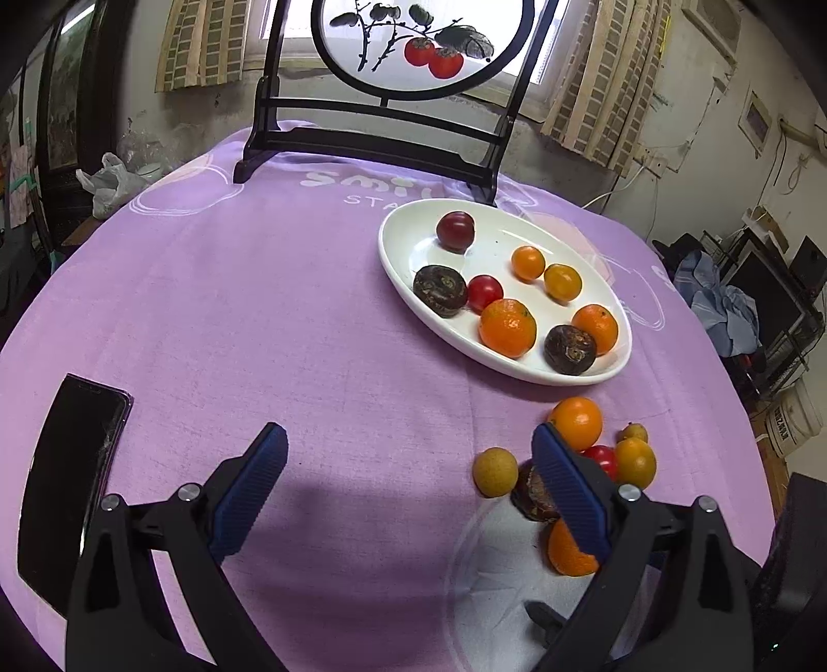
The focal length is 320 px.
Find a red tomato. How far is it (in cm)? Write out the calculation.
Position in the image: (484, 288)
Edge pixels: (468, 301), (498, 281)
Size in pixels = sqrt((498 - 468)^2 + (301 - 281)^2) = 36 px
Physical size: about 2.9 cm
Distance = focal length * physical size / size in pixels = 320 * 2.9 / 36 = 25.8 cm
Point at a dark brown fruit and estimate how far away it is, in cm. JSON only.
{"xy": [569, 348], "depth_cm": 21.4}
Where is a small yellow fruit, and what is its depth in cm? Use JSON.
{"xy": [495, 470], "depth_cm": 15.5}
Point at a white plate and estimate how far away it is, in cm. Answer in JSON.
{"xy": [409, 246], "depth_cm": 29.0}
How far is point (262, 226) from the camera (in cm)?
27.4
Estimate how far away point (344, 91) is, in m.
0.777
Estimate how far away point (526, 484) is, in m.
0.156
